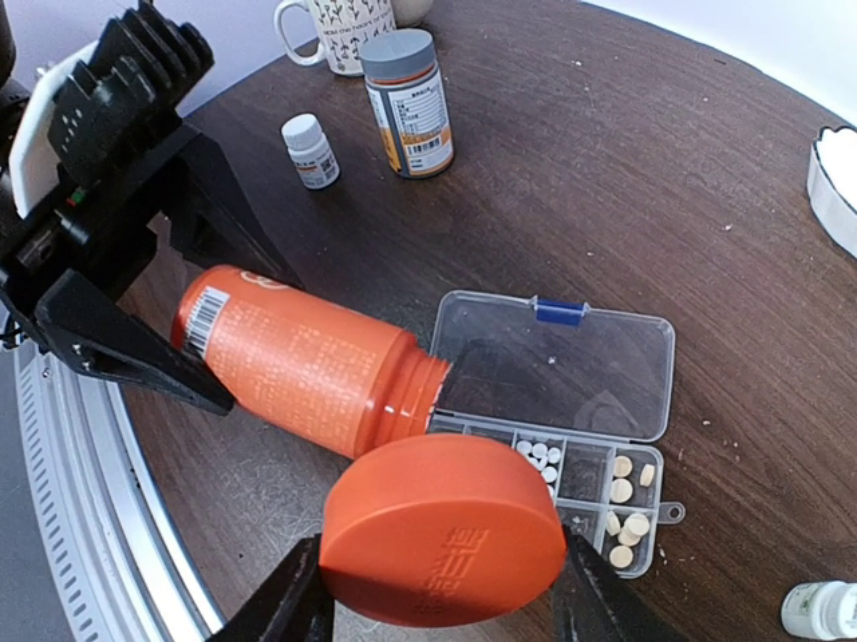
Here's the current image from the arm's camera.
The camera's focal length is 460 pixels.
If paper is unrolled rightward across the image from beyond both, which of the orange cap at 442,535 or the small white bottle at 311,153 vanishes under it second?
Answer:
The orange cap
If a portrait-mode effect kept the foreground crisp and blurred the background, which of the orange cap at 442,535 or the patterned mug would end up blurrier?
Answer:
The patterned mug
If the image is covered over from the bottom upward, is the small white bottle at 311,153 hidden before the patterned mug?
Answer:
Yes
Camera's view: is rightward or leftward the way to push the small white bottle at 311,153 so it ends up touching the orange cap at 442,535?
Answer:
Rightward
If the camera moved only as far as the patterned mug is away, would it still fall short of the orange bottle at 340,377?
Answer:
No
